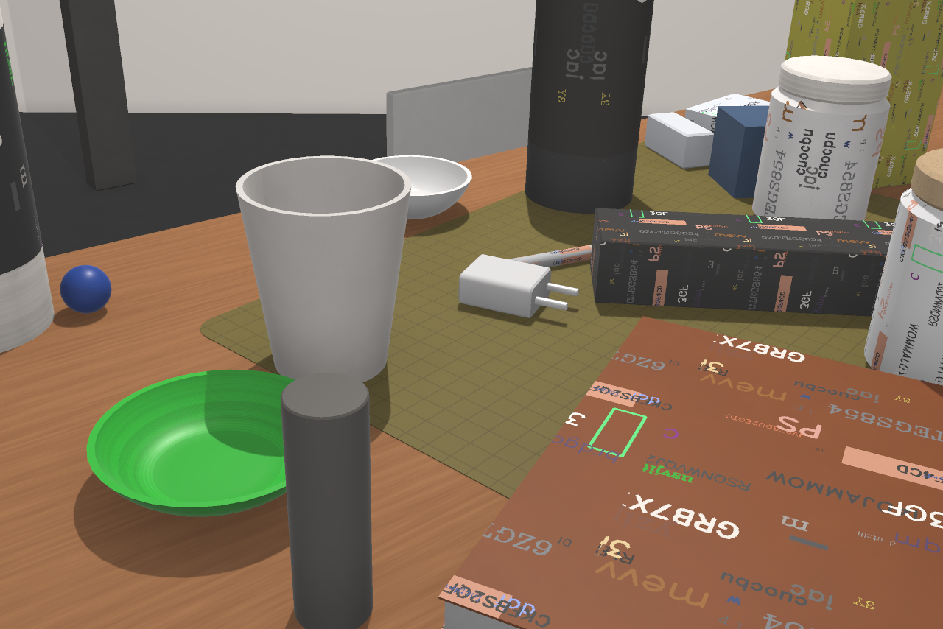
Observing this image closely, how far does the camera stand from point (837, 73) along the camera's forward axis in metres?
0.62

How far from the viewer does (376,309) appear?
18.32 inches

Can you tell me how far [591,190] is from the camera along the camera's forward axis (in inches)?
26.78

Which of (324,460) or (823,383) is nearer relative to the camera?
(324,460)

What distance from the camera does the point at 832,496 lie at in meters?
0.39

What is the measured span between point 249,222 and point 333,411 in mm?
167

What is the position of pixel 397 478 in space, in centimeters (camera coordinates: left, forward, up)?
(3.1, 41.8, -6.8)

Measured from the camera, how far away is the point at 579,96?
65.2 centimetres

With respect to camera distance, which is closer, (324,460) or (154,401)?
(324,460)

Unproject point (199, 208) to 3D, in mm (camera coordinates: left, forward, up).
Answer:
(684, 2552, 266)

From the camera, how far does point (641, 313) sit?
0.56 m

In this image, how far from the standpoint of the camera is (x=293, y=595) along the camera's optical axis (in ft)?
1.12

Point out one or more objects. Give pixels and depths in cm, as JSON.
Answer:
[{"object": "block", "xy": [678, 140], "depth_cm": 77.5}, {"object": "ball", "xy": [85, 289], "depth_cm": 52.3}]

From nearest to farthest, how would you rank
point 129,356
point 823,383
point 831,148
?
point 823,383 → point 129,356 → point 831,148

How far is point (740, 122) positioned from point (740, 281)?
19.4 cm

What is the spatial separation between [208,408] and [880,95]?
44.1 cm

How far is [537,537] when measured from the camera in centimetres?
36.1

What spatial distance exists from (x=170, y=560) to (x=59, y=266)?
0.917 ft
